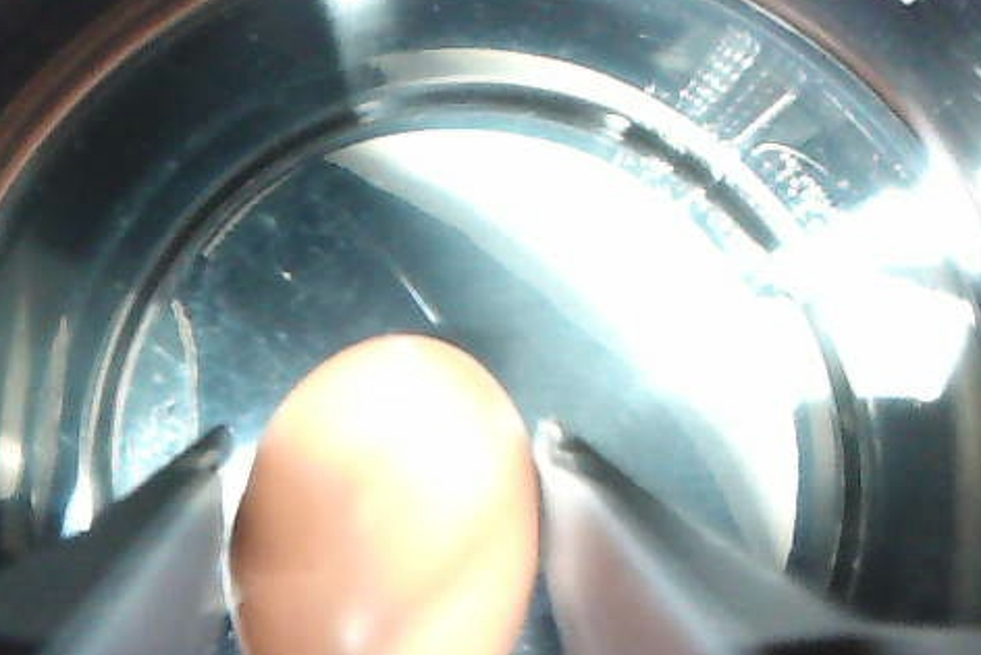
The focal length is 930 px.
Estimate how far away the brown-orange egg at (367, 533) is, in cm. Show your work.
Real span ≈ 4.0 cm
Edge pixels: (228, 562), (540, 499)
Apparent span = √((540 − 228)² + (562 − 499)²) = 318 px
Distance from the camera = focal length × real span ÷ apparent span = 930 × 4.0 ÷ 318 = 11.7 cm
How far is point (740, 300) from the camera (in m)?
0.18
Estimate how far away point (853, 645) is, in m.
0.06
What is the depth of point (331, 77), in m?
0.18
